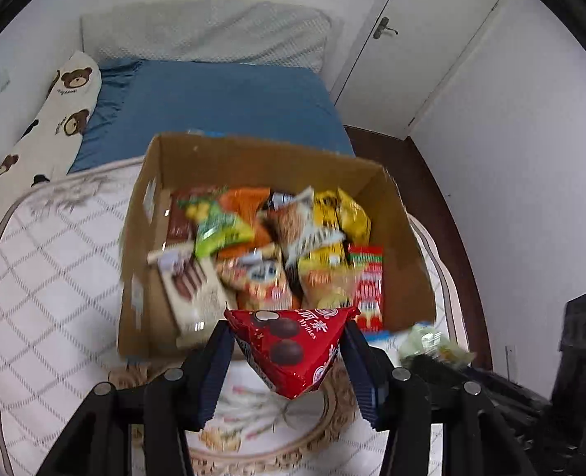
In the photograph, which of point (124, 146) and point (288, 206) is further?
point (124, 146)

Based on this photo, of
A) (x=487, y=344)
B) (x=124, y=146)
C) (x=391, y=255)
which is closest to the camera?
(x=391, y=255)

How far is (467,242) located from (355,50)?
1.63m

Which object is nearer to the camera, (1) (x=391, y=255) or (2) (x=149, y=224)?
(2) (x=149, y=224)

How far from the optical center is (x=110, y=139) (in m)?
0.76

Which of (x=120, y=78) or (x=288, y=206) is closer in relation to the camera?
(x=288, y=206)

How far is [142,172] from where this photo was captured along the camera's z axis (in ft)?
0.75

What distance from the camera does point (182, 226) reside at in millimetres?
310

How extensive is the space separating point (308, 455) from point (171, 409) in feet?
1.05

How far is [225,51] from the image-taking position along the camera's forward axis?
1.15 meters

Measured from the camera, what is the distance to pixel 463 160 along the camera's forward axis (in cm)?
160.6

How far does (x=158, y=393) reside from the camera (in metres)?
0.06

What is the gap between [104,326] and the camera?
0.22 meters

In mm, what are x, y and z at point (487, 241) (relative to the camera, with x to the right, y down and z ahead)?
(1428, -10, 1453)

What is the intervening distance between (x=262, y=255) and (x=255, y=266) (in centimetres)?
2.0

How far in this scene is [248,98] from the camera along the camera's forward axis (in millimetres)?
1063

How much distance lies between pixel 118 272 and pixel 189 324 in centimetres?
11.7

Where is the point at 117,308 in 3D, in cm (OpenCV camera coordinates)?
(-20.7, 7.9, 23.6)

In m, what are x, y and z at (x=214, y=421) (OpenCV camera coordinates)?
(-0.094, 0.221, 0.235)

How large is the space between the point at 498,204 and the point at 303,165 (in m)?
1.75

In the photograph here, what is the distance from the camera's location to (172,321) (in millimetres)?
259

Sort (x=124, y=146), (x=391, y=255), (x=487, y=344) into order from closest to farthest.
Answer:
(x=391, y=255) < (x=124, y=146) < (x=487, y=344)

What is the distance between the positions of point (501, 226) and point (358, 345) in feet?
6.25
